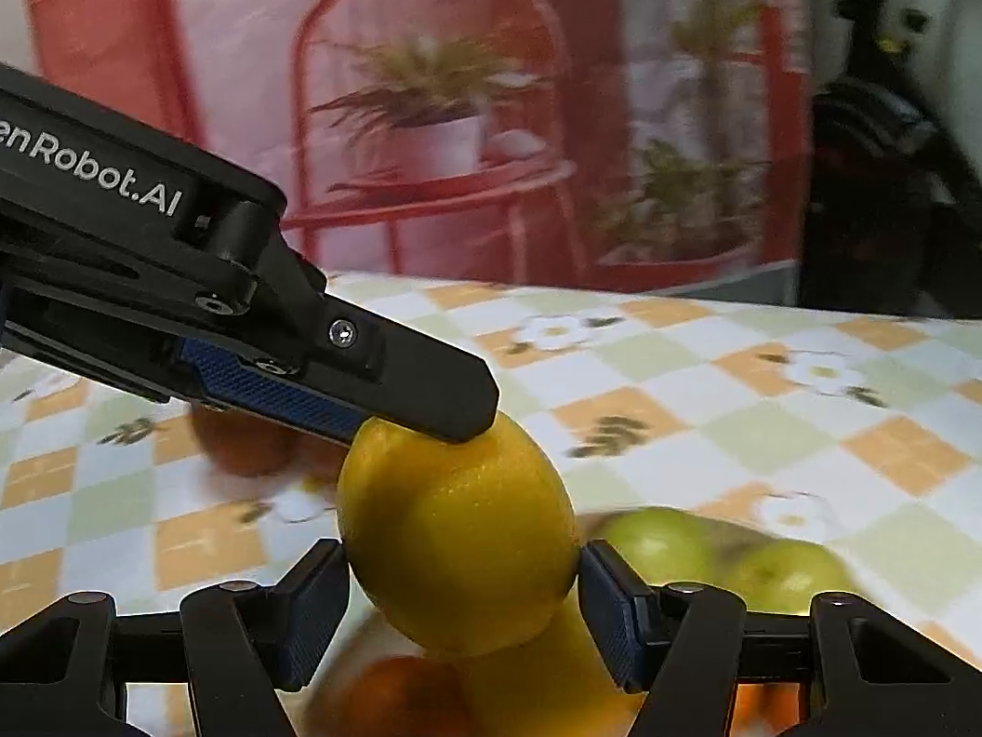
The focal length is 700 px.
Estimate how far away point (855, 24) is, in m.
1.014
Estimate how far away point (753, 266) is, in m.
1.235
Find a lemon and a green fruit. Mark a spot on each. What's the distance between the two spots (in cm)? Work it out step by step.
Lemon: at (461, 537), depth ~ 12.5 cm
Green fruit: at (782, 575), depth ~ 19.5 cm
Offset in the image plane ~ 10.4 cm
Depth offset = 19.5 - 12.5 = 7.0 cm
Total distance = sqrt(offset in the image plane**2 + depth offset**2) = sqrt(10.4**2 + 7.0**2) = 12.5 cm
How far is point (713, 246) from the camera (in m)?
1.185
